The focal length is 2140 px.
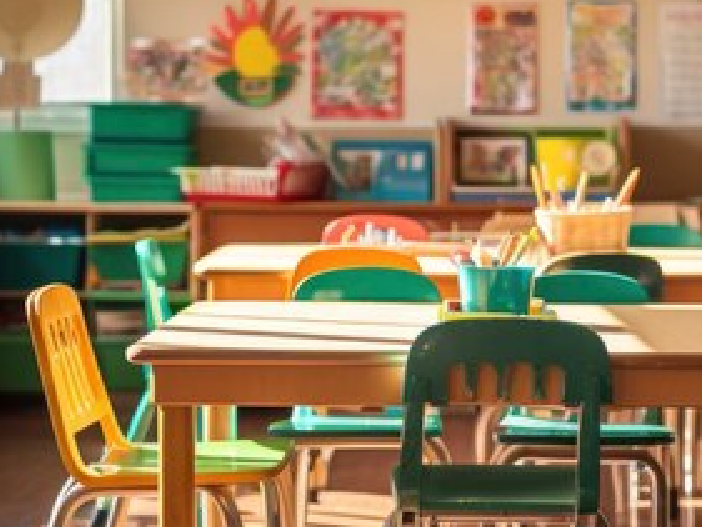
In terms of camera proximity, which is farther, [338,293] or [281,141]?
[281,141]

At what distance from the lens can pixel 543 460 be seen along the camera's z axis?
561 centimetres

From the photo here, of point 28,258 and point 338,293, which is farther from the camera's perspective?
point 28,258

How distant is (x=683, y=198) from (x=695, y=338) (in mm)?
4697

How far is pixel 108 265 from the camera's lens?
8.81 metres

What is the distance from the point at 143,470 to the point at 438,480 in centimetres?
67

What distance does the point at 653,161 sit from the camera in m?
8.97

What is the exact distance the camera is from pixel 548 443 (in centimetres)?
505

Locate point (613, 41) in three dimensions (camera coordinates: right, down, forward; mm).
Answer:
(1100, -934, 8924)

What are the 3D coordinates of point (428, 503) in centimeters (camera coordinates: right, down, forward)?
(15, 46, 407)

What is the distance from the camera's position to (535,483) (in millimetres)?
4194

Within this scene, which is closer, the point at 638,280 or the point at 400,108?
the point at 638,280

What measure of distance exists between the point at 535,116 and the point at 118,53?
1785mm

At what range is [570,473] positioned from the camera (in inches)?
169

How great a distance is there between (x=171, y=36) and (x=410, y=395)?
522 cm

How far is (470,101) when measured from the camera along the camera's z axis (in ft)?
29.5

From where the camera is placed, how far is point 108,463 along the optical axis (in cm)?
465

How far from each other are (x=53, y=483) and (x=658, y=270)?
7.10ft

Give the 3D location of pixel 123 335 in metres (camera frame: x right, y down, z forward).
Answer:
(-0.92, 0.29, 8.76)

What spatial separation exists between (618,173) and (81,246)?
7.31 ft

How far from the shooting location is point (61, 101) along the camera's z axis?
30.4ft
